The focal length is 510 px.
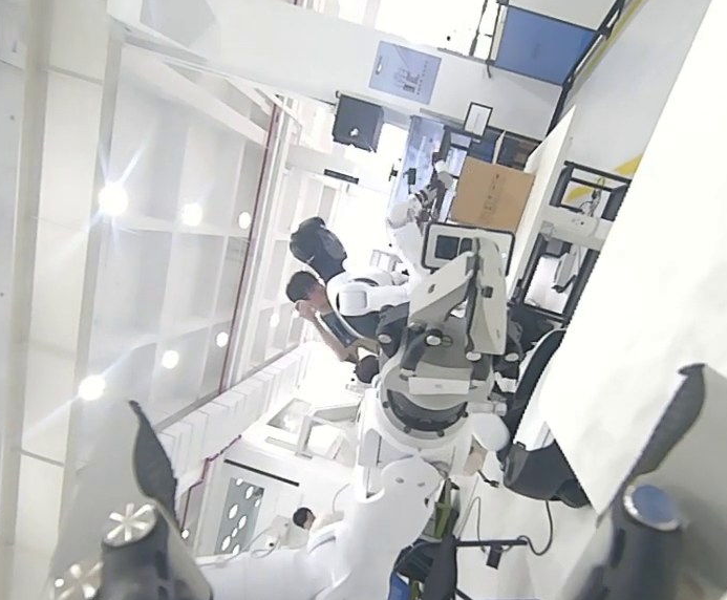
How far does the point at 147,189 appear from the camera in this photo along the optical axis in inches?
178.31

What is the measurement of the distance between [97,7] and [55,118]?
2.497ft

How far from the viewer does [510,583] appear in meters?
2.327

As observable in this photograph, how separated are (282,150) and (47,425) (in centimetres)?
377.2

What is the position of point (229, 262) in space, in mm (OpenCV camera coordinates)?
(-1514, -401, 5892)

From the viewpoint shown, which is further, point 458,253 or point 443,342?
point 458,253

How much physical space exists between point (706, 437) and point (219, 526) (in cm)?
614.5

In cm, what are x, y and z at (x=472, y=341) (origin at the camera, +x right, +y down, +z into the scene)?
(6.2, 2.3, 25.2)

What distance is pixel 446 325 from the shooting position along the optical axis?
25.8cm

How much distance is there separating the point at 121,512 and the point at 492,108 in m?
5.040

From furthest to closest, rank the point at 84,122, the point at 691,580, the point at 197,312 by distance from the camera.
the point at 197,312 → the point at 84,122 → the point at 691,580

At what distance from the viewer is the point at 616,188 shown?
7.020 feet

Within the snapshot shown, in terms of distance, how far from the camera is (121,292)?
4.435 metres

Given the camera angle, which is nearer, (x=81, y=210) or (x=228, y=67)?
(x=81, y=210)

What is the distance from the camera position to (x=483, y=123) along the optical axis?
14.603 ft

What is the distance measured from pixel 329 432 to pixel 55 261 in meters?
3.239

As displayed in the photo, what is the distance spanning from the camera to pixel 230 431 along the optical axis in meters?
5.629

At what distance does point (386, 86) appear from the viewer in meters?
4.329

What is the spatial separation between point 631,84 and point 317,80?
7.909 ft

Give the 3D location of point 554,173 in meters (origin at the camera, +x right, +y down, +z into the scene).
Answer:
(0.666, -0.416, 1.643)

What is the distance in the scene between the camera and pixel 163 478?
0.316ft

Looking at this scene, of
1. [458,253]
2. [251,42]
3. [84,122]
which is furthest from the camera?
[251,42]

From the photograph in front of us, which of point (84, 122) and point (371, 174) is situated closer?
point (84, 122)
